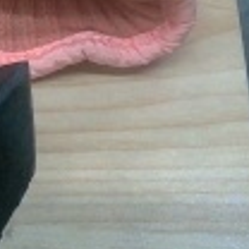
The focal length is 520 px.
the spot at pixel [70, 197]/the spot at pixel [8, 185] closer to camera	The spot at pixel [8, 185]
depth reading for the spot at pixel [236, 231]	0.132 metres
lens-to-spot at pixel [85, 133] distance	0.147 metres
depth to the spot at pixel [77, 1]	0.144 metres
the spot at pixel [135, 77] camera distance	0.160 metres
line length the spot at pixel [236, 231] to the spot at pixel [135, 77]	0.056 metres
the spot at pixel [123, 12] depth	0.146 metres
